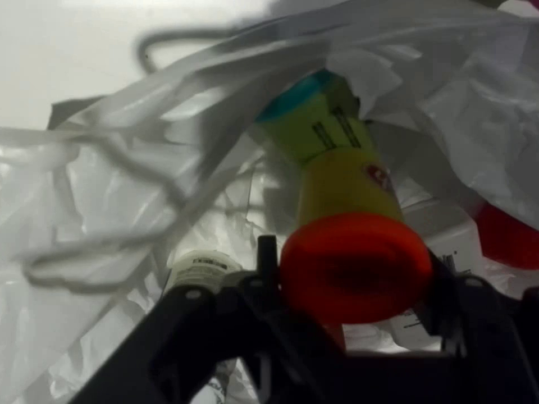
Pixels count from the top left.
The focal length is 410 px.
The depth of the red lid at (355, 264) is 13.5 cm.
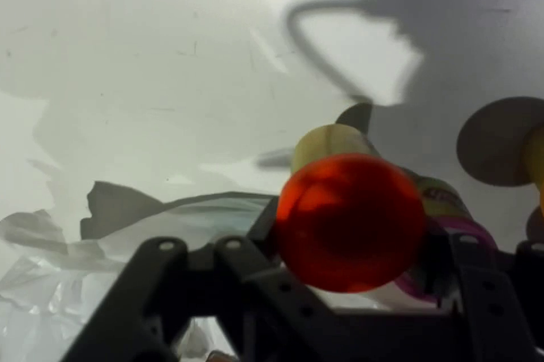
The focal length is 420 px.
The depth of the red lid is 13.8 cm.
